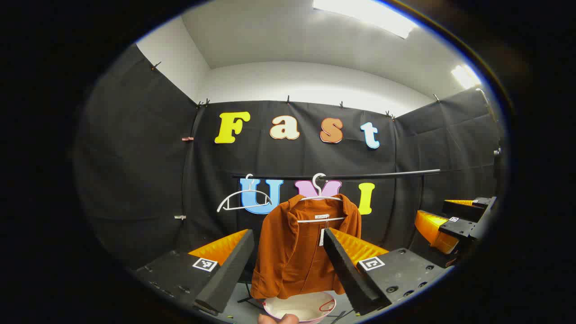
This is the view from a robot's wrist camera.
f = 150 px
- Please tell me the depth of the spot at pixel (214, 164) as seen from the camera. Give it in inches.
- 42.5 in
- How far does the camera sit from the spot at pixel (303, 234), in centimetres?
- 50.6 cm
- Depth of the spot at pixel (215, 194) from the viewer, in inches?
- 40.4 in
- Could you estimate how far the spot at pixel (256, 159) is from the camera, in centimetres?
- 111.4 cm
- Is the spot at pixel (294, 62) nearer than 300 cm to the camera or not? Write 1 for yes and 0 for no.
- 1
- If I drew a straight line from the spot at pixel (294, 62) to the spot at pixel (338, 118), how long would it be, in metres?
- 1.326 m
